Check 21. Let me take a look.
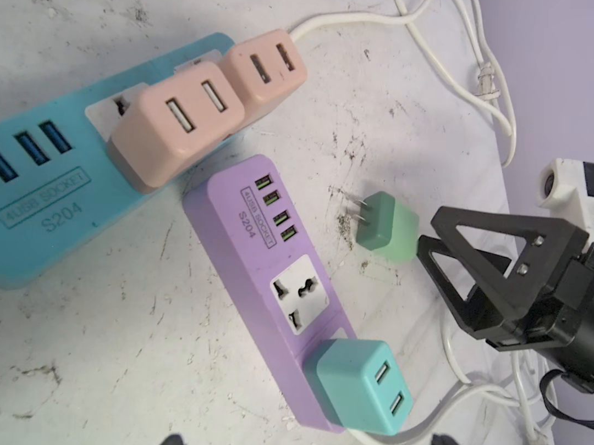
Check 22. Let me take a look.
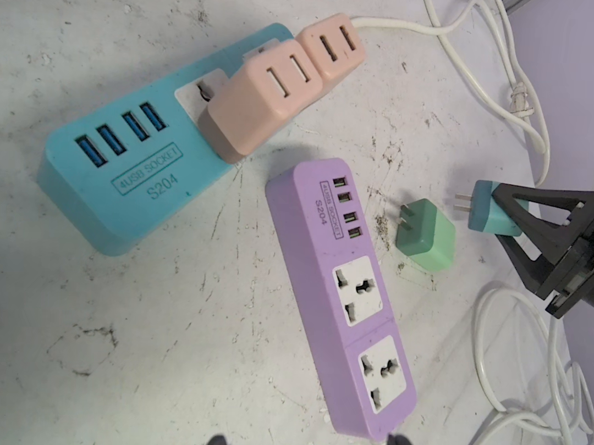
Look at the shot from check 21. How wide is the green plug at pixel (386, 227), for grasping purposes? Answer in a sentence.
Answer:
That'd be about 0.051 m.
